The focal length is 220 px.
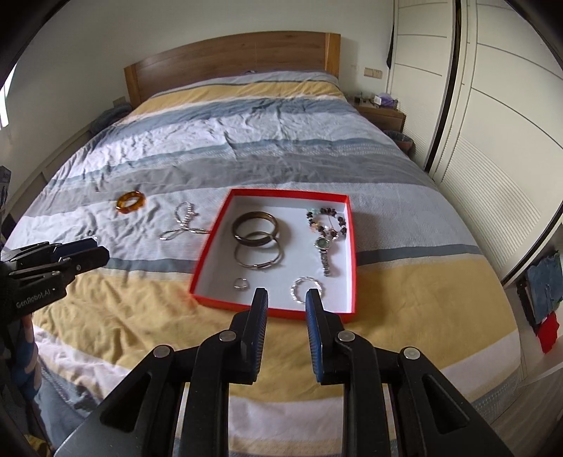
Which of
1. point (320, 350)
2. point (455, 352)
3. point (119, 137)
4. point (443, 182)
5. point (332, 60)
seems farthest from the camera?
point (332, 60)

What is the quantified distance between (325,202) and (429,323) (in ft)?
0.848

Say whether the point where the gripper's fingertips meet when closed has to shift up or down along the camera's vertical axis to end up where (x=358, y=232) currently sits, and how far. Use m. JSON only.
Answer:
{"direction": "up", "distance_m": 0.048}

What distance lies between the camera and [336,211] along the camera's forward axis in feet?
1.219

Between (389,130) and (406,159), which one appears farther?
(389,130)

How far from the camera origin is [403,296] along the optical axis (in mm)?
265

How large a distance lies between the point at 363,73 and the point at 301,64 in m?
0.561

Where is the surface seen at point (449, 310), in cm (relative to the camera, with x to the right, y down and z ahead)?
(24.1, 10.5, 24.3)

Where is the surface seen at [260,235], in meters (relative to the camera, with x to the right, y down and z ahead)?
(-0.042, -0.008, 0.349)

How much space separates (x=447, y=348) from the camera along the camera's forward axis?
20.6cm

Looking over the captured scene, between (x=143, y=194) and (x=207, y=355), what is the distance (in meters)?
0.521

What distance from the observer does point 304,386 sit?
20.1 centimetres

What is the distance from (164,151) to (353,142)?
2.057ft

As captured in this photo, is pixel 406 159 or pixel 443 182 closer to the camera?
pixel 406 159

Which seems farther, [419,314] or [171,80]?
[171,80]

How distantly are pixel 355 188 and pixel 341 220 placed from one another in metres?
0.112

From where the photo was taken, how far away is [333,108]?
0.894 m

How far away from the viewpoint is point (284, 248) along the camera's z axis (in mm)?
333

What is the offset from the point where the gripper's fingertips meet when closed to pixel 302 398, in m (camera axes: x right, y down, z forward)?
(0.016, 0.138, 0.062)

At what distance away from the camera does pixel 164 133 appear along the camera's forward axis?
75.3cm

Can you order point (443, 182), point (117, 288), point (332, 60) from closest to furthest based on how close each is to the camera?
point (117, 288) < point (443, 182) < point (332, 60)

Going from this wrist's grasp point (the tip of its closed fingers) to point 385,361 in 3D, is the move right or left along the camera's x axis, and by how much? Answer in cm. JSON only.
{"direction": "right", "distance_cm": 3.6}

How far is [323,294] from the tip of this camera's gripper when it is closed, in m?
0.165

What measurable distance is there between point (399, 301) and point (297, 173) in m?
0.333

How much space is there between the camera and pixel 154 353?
0.201 ft

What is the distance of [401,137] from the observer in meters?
1.368

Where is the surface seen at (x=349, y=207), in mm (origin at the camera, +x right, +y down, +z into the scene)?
(100, -51, 335)
